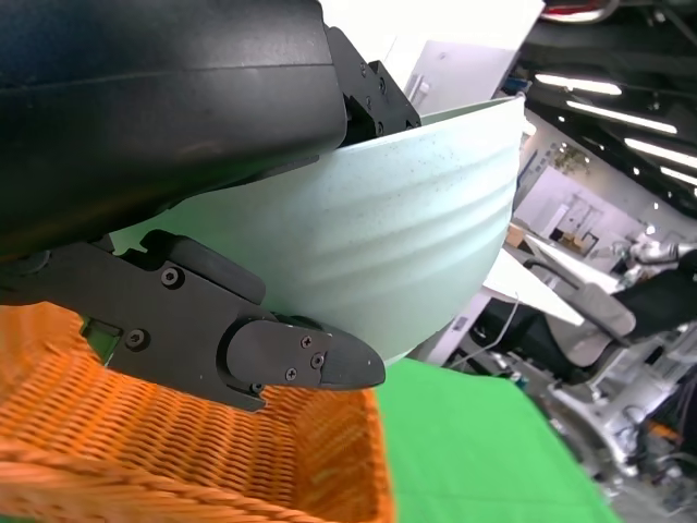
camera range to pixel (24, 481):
7 inches
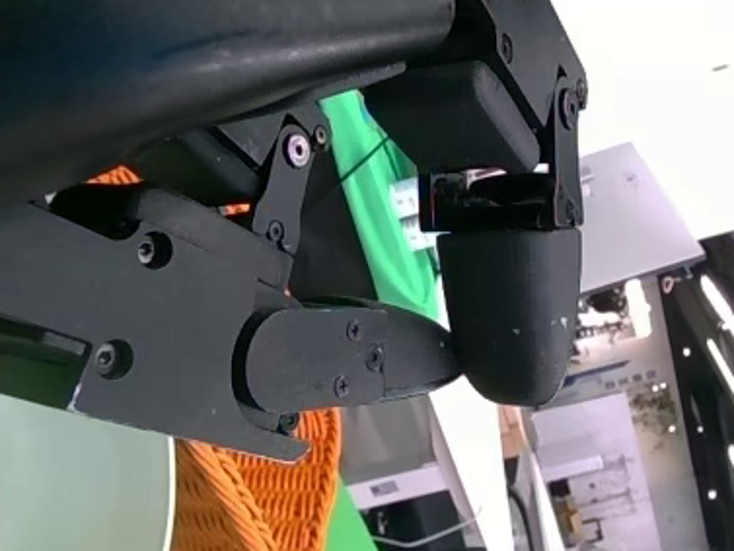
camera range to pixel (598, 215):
61 inches
